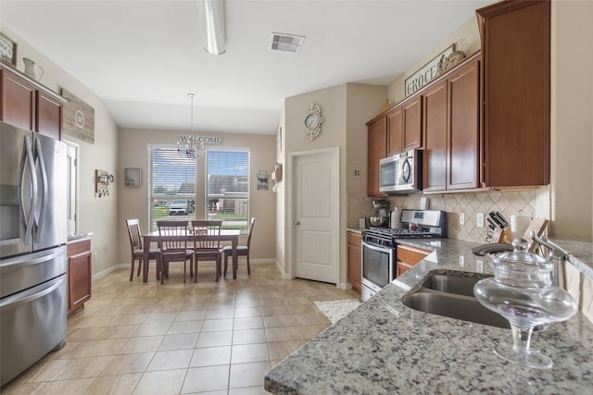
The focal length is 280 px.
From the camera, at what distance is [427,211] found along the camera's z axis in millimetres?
3105

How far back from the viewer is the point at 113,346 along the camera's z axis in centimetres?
240

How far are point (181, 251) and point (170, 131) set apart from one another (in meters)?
2.65

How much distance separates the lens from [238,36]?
2869 millimetres

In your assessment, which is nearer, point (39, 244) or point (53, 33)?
point (39, 244)

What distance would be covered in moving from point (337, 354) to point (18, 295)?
2414mm

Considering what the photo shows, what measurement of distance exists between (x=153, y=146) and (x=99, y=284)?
2.70 meters

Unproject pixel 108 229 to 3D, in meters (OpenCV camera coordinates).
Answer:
(-3.35, 0.58, 5.00)

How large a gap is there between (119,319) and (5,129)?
6.76 feet

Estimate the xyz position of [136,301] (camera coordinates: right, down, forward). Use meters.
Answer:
(-2.01, 1.31, 3.52)

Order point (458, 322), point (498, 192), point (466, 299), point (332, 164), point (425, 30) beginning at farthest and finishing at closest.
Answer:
point (332, 164) → point (425, 30) → point (498, 192) → point (466, 299) → point (458, 322)

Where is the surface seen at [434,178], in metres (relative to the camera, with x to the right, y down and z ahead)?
(1.32, -0.18, 2.69)

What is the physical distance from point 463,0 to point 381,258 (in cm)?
242

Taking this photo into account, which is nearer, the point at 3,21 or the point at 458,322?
the point at 458,322

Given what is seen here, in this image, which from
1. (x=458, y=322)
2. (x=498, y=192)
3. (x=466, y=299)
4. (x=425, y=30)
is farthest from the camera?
(x=425, y=30)

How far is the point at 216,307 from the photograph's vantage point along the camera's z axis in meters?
3.29

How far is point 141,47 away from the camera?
3.09 meters

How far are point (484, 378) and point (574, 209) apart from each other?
159cm

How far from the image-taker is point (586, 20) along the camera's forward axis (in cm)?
149

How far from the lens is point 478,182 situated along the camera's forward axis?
2092 millimetres

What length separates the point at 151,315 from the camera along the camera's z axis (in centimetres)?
304

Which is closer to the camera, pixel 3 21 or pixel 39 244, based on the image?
pixel 39 244

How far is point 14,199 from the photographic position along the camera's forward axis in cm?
193
